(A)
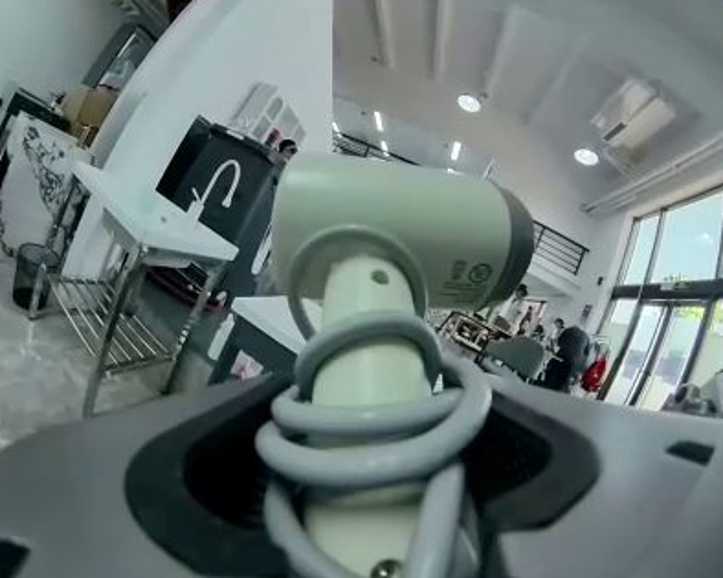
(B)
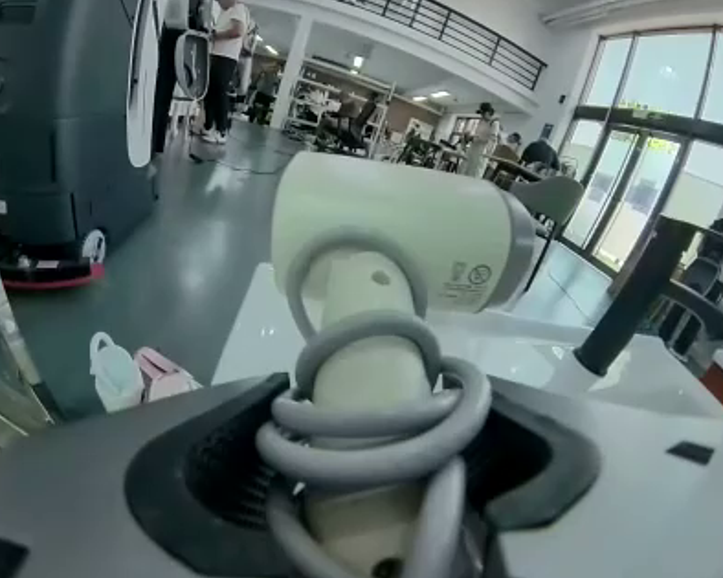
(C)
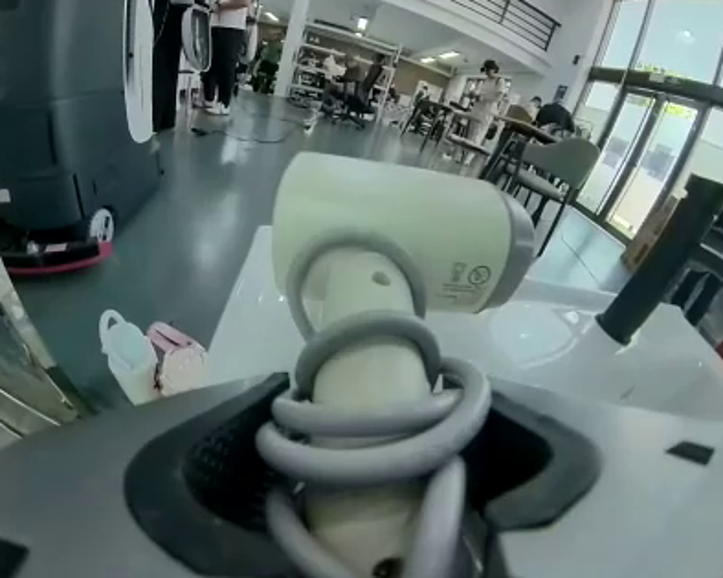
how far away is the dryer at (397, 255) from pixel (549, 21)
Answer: 7.32 m
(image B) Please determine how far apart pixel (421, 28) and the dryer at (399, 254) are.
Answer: 6.41 m
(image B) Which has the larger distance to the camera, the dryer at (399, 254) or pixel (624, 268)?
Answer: pixel (624, 268)
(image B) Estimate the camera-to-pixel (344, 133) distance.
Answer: 3.55 m
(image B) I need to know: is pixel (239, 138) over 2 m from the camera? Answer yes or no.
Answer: yes
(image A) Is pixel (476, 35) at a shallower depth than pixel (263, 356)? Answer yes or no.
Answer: no
